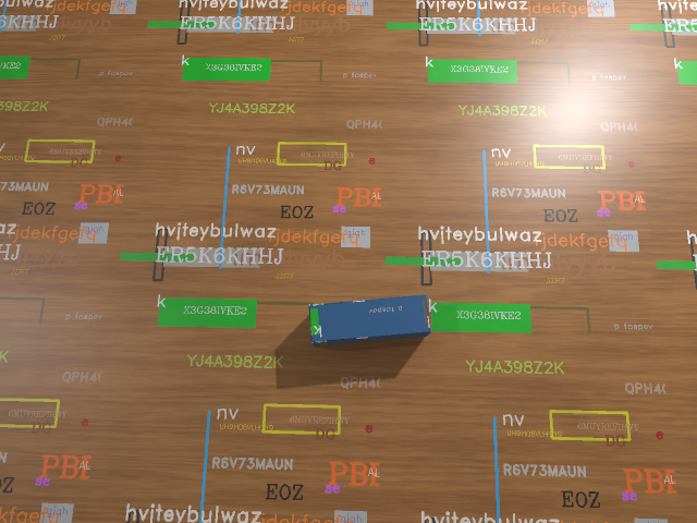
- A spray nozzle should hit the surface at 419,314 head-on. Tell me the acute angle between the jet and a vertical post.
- 0°
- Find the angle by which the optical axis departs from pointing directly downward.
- 13°
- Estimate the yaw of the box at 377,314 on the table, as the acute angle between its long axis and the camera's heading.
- 90°
